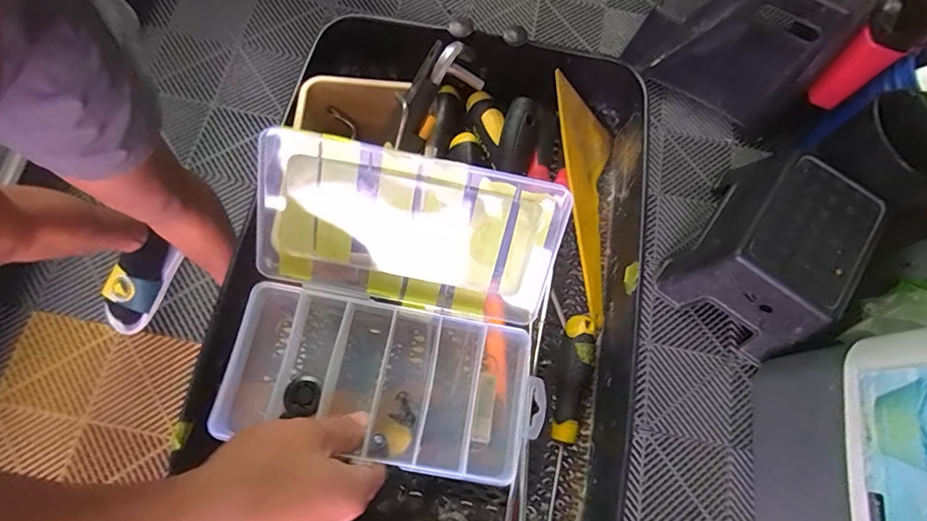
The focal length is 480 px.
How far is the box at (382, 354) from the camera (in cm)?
33.3
